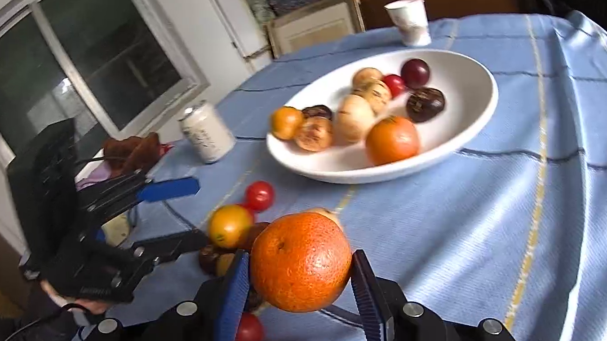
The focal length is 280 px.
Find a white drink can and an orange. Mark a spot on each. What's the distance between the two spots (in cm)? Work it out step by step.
White drink can: at (203, 127), depth ≈ 38.8 cm
Orange: at (300, 258), depth ≈ 10.5 cm
Difference across the image ≈ 18.7 cm
Depth difference = 38.8 − 10.5 = 28.3 cm
Distance = √(difference across the image² + depth difference²) = √(18.7² + 28.3²) = 33.9 cm
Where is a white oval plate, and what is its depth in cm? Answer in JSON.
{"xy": [468, 86], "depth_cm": 24.4}
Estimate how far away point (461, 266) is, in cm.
14.5
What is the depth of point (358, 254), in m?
0.116
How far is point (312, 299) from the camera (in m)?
0.104
